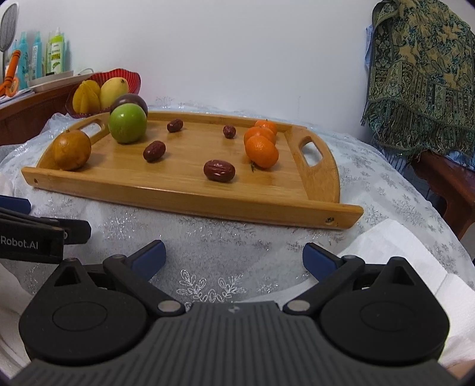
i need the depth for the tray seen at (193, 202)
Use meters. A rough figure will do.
0.18 meters
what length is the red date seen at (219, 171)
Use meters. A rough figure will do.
0.03 meters
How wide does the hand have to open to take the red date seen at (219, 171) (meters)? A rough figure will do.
0.02 meters
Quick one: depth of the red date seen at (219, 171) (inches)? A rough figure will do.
9 inches
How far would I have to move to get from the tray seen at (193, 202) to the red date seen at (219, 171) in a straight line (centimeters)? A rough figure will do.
5 centimeters
